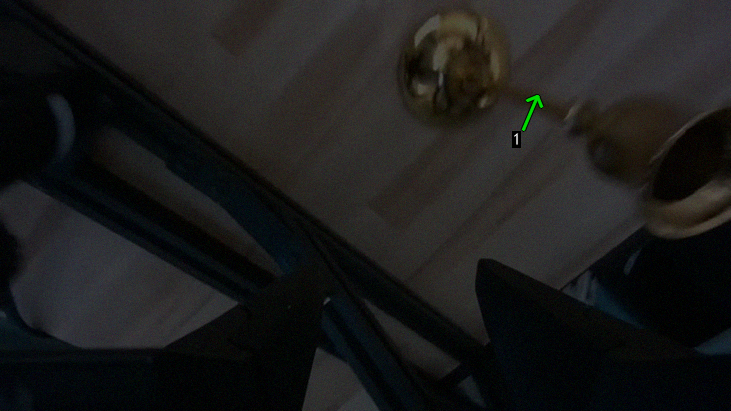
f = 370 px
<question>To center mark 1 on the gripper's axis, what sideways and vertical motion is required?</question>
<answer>right 7.7 centimeters; up 4.5 centimeters</answer>
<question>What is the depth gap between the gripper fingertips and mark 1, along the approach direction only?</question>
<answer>10.5 centimeters</answer>
